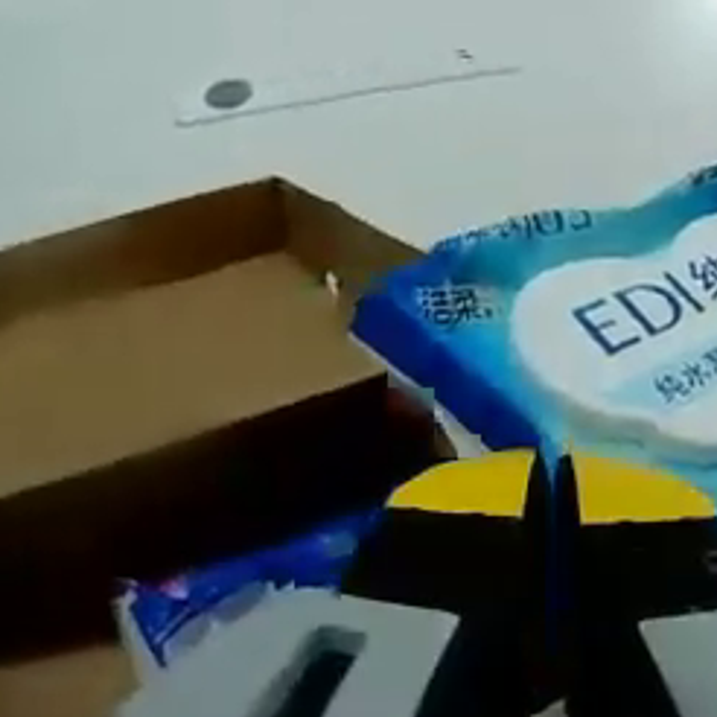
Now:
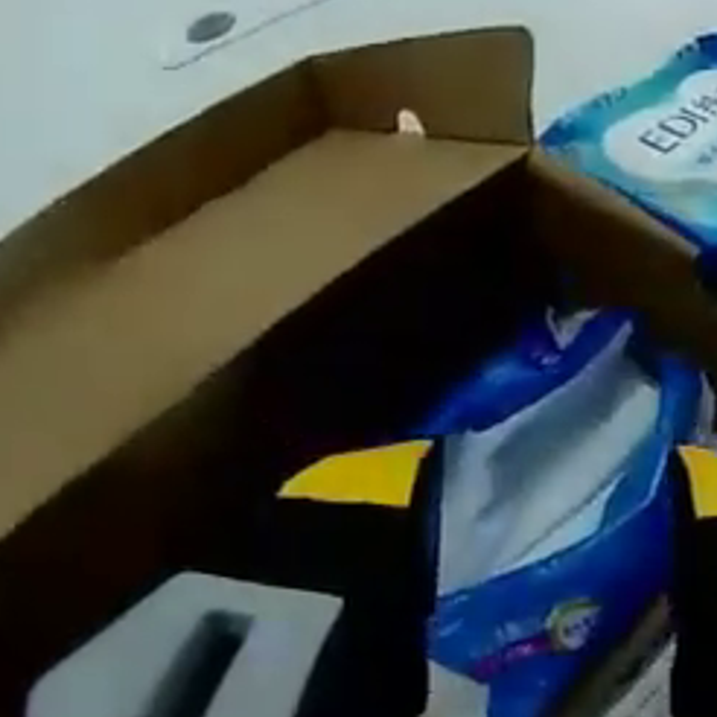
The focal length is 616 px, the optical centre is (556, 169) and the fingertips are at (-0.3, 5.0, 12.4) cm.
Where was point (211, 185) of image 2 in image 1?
[169, 268]
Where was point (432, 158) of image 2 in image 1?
[330, 335]
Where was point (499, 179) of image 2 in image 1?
[361, 385]
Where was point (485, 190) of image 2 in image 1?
[349, 394]
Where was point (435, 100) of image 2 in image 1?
[348, 278]
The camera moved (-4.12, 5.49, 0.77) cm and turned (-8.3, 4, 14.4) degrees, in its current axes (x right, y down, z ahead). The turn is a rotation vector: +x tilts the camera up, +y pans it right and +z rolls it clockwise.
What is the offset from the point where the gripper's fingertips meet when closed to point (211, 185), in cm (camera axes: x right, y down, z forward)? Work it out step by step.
Match in image 1: (169, 268)
Lens distortion: too large to triangulate
Depth by eye: about 25.1 cm
Right of the camera: about -15.9 cm
Down from the camera: about 0.7 cm
Offset = (right, down, depth) - fingertips = (-15.9, 0.7, 25.1) - (-0.3, 5.0, 12.4) = (-15.6, -4.3, 12.7) cm
Between the fingers? no
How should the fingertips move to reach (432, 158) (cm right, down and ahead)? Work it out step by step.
Match in image 1: (330, 335)
Lens distortion: too large to triangulate
Depth by eye: about 20.7 cm
Right of the camera = (x - centre x) * depth / focal length = (432 - 556) * 20.7 / 616 = -4.2 cm
Down from the camera = (y - centre y) * depth / focal length = (158 - 169) * 20.7 / 616 = -0.4 cm
Offset = (right, down, depth) - fingertips = (-4.2, -0.4, 20.7) - (-0.3, 5.0, 12.4) = (-3.9, -5.4, 8.3) cm
Between the fingers? no
